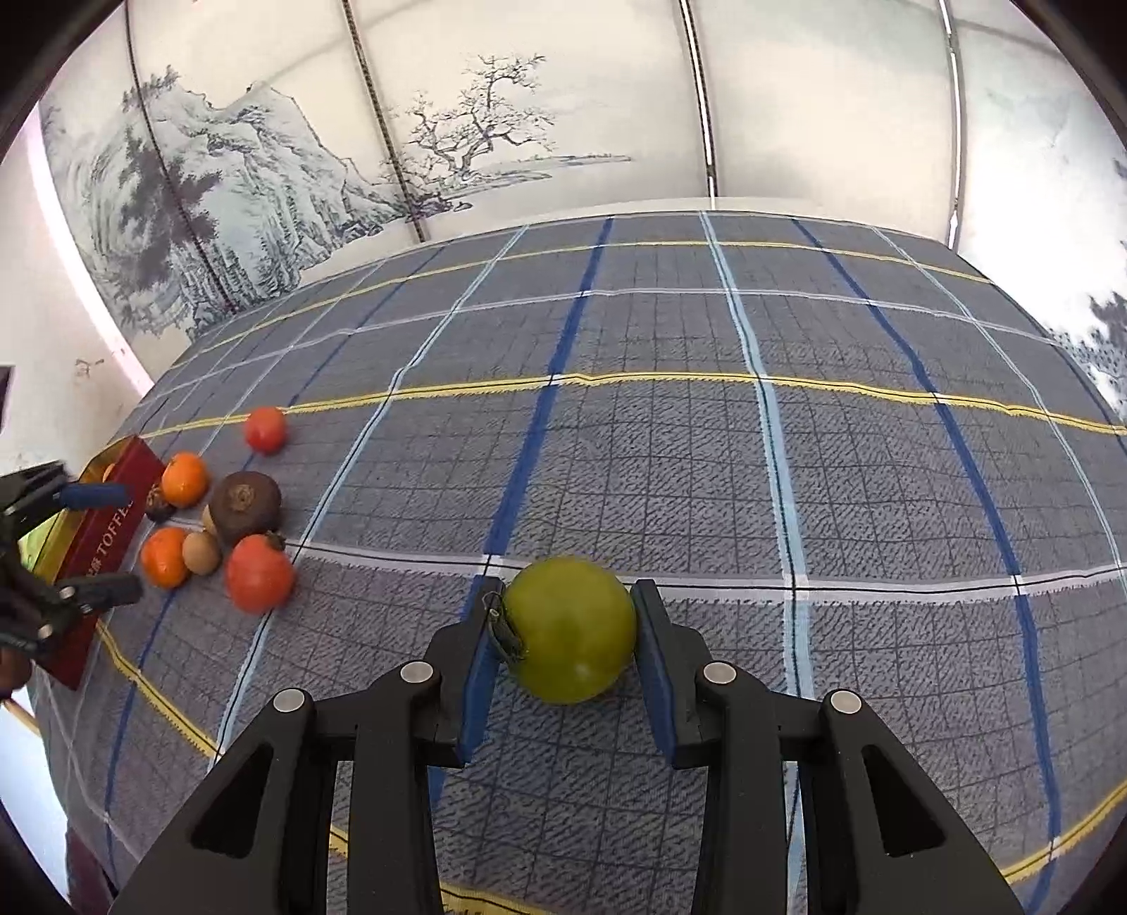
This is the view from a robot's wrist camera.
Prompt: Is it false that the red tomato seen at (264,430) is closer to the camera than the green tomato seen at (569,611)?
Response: yes

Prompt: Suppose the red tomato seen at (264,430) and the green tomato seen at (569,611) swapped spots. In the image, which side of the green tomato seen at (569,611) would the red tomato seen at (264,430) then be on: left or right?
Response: right

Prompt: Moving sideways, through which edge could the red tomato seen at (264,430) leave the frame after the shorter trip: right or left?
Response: left

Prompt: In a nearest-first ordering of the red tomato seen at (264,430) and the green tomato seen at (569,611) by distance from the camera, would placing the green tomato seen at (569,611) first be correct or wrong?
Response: correct

